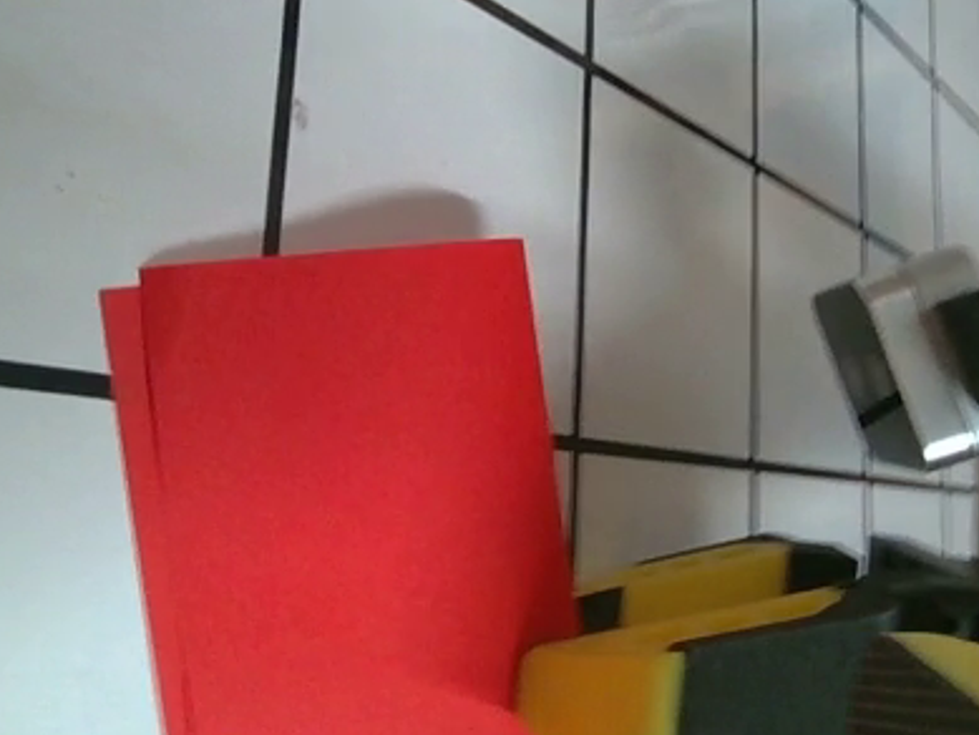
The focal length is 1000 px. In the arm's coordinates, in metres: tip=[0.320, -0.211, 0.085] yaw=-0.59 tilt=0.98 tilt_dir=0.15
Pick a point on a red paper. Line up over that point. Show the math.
Red paper: at (333, 416)
Where the gripper would land: (24, 598)
Error right in the image: about 0.055 m
Error up in the image: about 0.027 m
Image right, in the arm's axes = (cos(yaw), sin(yaw)) = (cos(-0.59), sin(-0.59)) = (0.831, -0.556)
Image up, in the arm's axes = (-sin(yaw), cos(yaw)) = (0.556, 0.831)
Move = error right * image right + error up * image up = 0.055 * (0.831, -0.556) + 0.027 * (0.556, 0.831) = (0.061, -0.008) m
Goal = tip + move = (0.320, -0.211) + (0.061, -0.008) = (0.381, -0.219) m
Distance to move = sqrt(0.061^2 + (-0.008)^2) = 0.062 m
Already lined up (within 0.02 m)? 0.062 >= 0.02, so no
